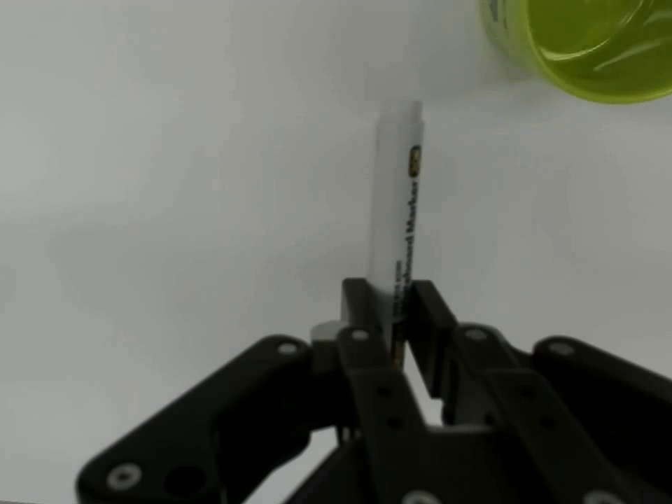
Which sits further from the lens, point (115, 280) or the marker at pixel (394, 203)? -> Looks like point (115, 280).
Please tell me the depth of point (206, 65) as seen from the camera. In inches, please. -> Roughly 12.0 inches from the viewpoint.
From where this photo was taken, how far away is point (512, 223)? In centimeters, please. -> Its depth is about 33.5 centimeters.
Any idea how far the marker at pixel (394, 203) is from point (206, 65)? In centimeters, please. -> Around 20.3 centimeters.
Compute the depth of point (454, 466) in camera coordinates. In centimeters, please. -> Estimated at 8.8 centimeters.
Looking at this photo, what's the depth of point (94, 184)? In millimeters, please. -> 346 millimeters.
